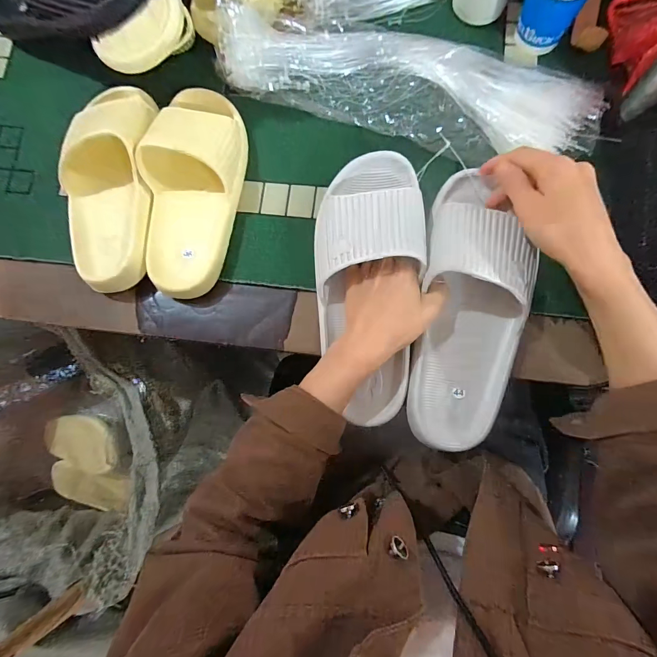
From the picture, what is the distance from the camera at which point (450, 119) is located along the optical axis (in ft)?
1.337

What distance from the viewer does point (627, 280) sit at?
259 mm

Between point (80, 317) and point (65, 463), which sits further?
point (65, 463)

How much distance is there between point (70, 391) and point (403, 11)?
1.127 metres

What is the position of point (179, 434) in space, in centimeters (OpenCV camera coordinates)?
(-25.6, 18.4, 60.4)

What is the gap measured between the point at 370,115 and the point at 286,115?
0.101 metres

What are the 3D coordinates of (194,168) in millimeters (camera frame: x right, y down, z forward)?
(-142, -170, 391)

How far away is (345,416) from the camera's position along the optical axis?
1.136 feet

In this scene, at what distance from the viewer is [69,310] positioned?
450 mm

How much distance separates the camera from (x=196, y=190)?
1.334 feet

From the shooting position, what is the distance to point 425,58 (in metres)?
0.412

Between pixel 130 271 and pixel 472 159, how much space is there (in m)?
0.403

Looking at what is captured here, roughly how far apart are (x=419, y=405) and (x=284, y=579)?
19.0 centimetres

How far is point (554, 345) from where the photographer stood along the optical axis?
0.361 m

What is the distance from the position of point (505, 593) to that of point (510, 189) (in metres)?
0.330

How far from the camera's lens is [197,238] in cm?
39.4

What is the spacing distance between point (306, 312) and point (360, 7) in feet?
1.280

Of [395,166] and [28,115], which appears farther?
[28,115]

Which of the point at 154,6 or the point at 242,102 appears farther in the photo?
the point at 242,102

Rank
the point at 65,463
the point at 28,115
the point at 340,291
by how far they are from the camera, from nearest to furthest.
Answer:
the point at 340,291
the point at 28,115
the point at 65,463

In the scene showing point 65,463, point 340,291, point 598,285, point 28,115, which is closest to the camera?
point 598,285

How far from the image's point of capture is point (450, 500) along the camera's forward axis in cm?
34.0

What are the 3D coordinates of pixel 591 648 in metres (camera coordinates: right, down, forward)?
(0.158, 0.193, 0.194)
